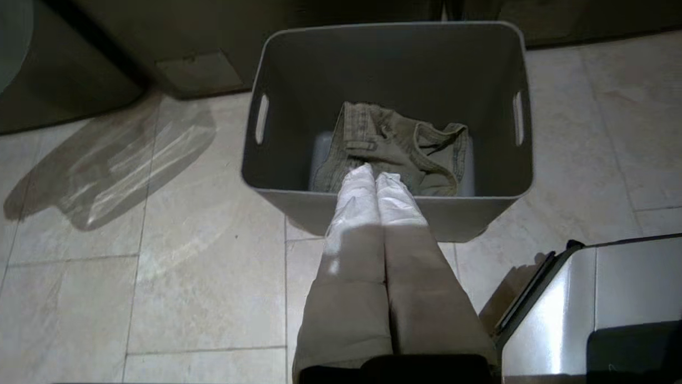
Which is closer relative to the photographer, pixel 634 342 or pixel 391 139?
pixel 634 342

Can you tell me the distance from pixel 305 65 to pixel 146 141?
506mm

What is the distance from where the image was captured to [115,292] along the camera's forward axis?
75.5 centimetres

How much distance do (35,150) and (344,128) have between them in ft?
2.73

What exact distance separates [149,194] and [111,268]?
0.585 ft

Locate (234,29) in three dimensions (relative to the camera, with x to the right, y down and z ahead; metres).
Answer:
(-0.203, -0.311, 0.690)

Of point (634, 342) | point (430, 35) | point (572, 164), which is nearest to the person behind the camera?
point (634, 342)

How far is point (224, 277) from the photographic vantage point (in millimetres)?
730

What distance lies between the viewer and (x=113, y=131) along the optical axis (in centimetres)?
89.7

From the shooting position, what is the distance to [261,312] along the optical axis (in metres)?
0.70

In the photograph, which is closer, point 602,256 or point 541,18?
point 602,256

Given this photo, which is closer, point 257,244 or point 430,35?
point 430,35

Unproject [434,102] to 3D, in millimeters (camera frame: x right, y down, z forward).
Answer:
(171, -165, 665)

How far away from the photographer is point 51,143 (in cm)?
91.4

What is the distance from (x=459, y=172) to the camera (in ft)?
2.30

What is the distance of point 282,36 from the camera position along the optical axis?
544mm

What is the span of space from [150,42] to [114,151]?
0.32 metres

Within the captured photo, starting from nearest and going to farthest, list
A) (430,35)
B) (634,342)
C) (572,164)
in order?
(634,342) → (430,35) → (572,164)

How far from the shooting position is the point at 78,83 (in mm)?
805

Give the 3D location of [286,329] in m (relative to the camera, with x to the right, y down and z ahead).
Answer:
(-0.104, 0.261, 0.678)

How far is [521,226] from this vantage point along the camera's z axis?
2.224ft

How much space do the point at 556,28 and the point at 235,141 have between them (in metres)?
0.73

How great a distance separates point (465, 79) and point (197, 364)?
712mm
